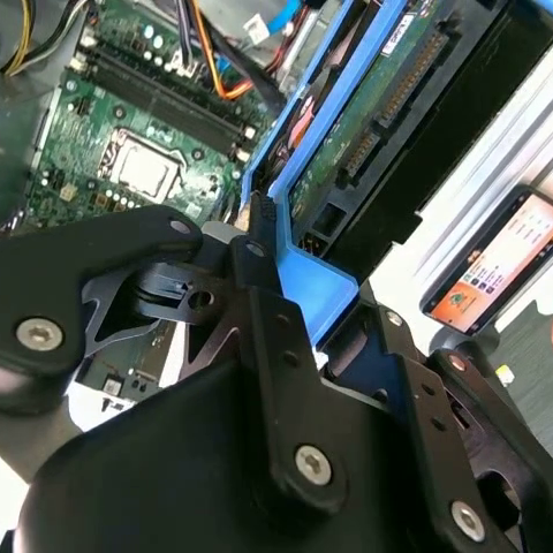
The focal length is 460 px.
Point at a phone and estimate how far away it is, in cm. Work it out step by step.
Pixel: (523, 235)
Opposite edges: (446, 324), (552, 200)
Apparent size = √((552 - 446)² + (324 - 200)²) = 163 px
True size ≈ 16.3 cm
Depth = focal length × true size / apparent size = 460 × 16.3 / 163 = 46.0 cm
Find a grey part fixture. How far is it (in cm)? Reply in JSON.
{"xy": [543, 143], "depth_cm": 41.9}
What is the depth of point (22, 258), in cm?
7.8
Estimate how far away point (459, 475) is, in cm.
7.5
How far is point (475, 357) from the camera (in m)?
0.502
